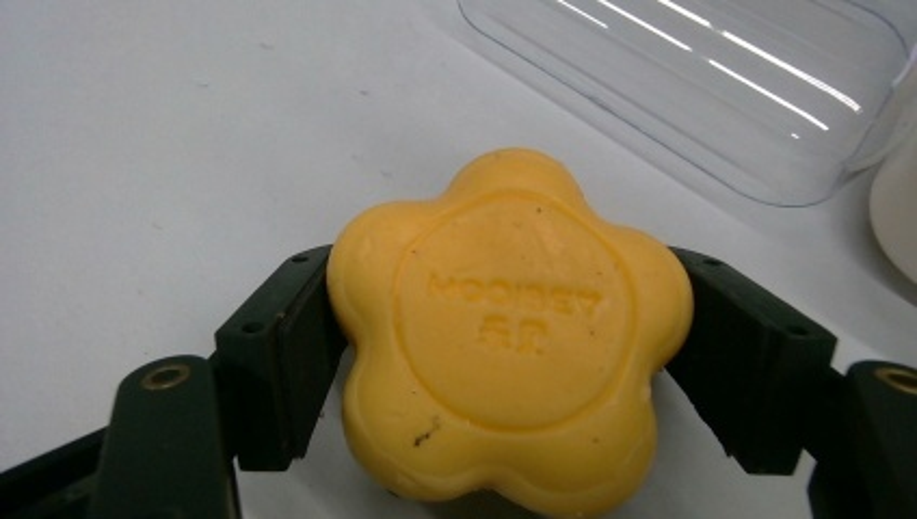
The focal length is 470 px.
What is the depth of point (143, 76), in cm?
13.6
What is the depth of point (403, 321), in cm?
7.0
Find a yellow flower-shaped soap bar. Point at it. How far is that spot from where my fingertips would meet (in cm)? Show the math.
Where the fingertips would meet: pixel (494, 295), depth ≈ 11.2 cm
Yellow flower-shaped soap bar: pixel (511, 301), depth ≈ 6.5 cm
Forward = object depth - fingertip depth = 6.5 - 11.2 = -4.7 cm
Right of the fingertips ≈ -0.1 cm
Down from the fingertips ≈ -0.3 cm
Distance = √(forward² + right² + down²) = √((-4.7)² + (-0.1)² + (-0.3)²) = 4.7 cm
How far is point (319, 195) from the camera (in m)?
0.121
